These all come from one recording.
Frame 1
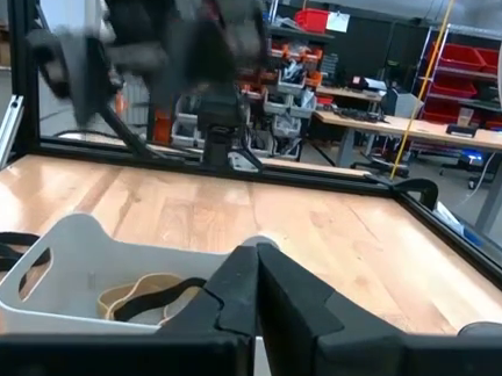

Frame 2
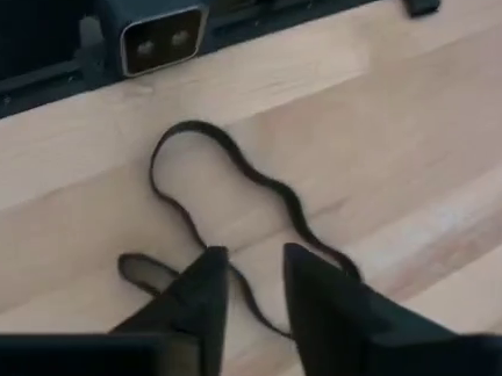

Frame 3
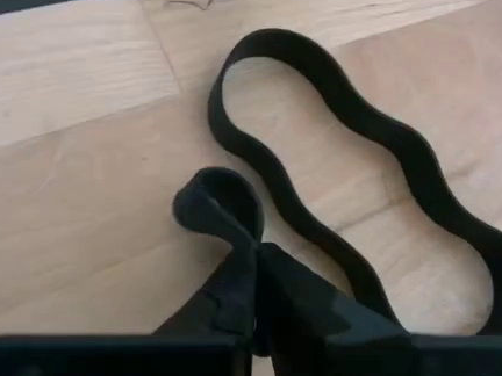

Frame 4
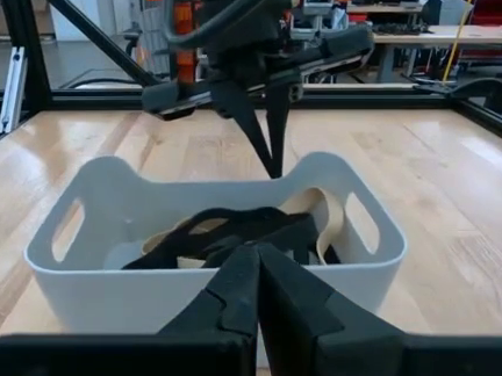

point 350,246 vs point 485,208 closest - Point 350,246.
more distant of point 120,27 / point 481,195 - Point 120,27.
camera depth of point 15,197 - 0.37 m.
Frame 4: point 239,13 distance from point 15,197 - 0.30 m.
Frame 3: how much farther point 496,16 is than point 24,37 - 0.08 m.
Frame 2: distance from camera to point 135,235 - 0.20 m.
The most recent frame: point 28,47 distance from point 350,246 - 0.59 m.
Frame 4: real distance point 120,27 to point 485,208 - 5.07 m.
